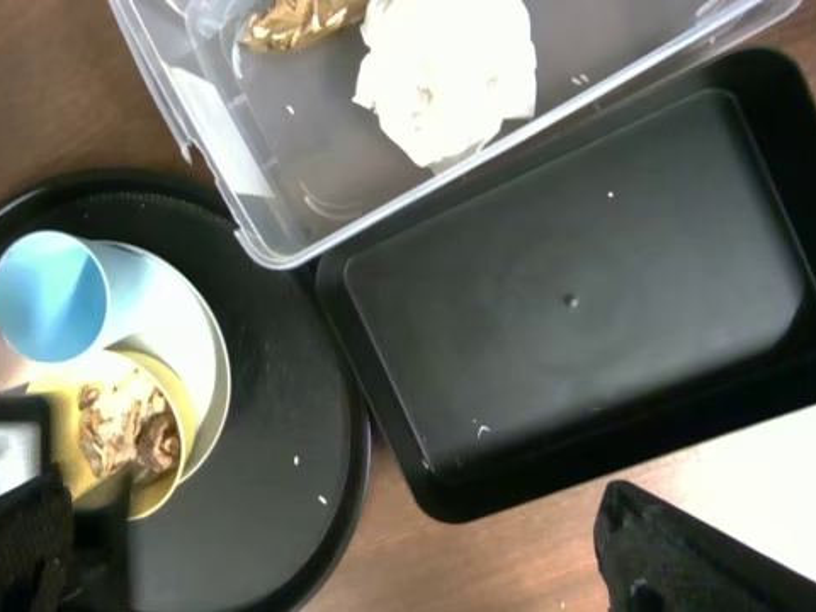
Depth-wise, along the approach, the blue cup located at column 72, row 283 lies in front of the fingers by 243 millimetres.
Right now, the yellow bowl located at column 106, row 366 is 352 millimetres from the gripper tips.
